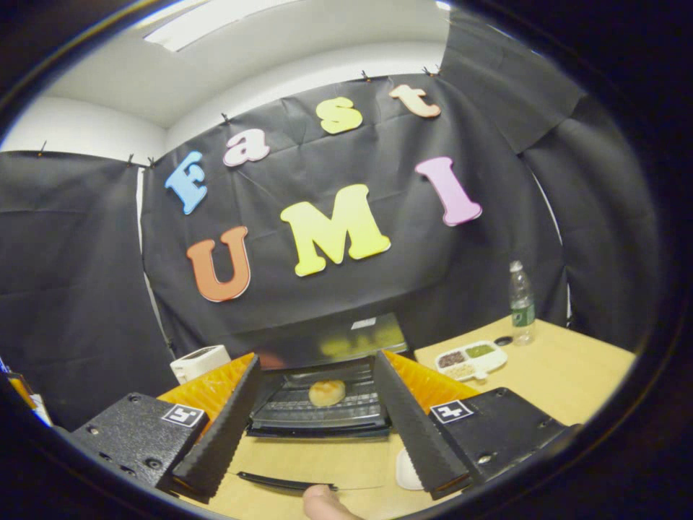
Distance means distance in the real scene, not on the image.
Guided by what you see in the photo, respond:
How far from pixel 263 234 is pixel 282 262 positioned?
152 millimetres

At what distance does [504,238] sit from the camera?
0.720m

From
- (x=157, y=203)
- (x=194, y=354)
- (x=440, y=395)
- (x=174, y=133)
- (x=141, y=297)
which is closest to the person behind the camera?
(x=440, y=395)

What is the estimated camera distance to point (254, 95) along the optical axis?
1004mm

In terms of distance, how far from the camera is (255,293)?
2.703 ft

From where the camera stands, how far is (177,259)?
0.883 m

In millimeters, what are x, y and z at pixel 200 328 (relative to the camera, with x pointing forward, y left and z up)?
(838, 643, -355)

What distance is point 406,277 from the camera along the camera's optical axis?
0.767 m

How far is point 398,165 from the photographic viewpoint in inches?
32.21

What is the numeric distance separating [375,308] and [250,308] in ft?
1.548

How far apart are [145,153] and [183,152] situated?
1.885 ft

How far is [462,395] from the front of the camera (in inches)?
3.17

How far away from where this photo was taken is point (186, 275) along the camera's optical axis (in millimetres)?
872

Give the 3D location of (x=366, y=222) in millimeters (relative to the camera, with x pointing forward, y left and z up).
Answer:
(817, -73, 150)

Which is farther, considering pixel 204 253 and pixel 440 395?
pixel 204 253

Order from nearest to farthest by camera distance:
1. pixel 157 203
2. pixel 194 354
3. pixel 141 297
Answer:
pixel 194 354 → pixel 141 297 → pixel 157 203

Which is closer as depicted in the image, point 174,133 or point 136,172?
point 136,172

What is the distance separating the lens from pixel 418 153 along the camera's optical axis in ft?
2.653

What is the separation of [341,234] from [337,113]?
678 millimetres

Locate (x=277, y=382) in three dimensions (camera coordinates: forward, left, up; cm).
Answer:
(45.7, 15.2, -33.0)

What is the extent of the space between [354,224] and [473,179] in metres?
0.531

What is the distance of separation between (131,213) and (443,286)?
149.6cm

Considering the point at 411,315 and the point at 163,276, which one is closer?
the point at 411,315
